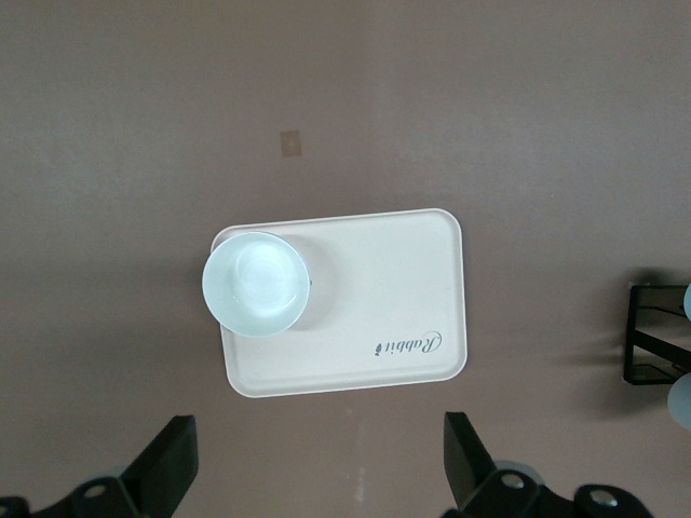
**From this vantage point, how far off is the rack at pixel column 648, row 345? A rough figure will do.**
Around 20 inches.

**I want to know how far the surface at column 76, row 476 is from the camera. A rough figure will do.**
Roughly 22 inches from the viewpoint.

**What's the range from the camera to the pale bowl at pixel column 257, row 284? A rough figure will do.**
I'd say 20 inches.

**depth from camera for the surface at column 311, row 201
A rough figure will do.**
It's roughly 20 inches from the lens.

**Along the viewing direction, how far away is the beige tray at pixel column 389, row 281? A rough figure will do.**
21 inches.

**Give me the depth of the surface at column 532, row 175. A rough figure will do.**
I'd say 20 inches.

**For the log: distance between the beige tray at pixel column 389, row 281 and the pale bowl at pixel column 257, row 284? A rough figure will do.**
Somewhere around 6 inches.

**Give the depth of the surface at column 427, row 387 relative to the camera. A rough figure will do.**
The surface at column 427, row 387 sits about 21 inches away.

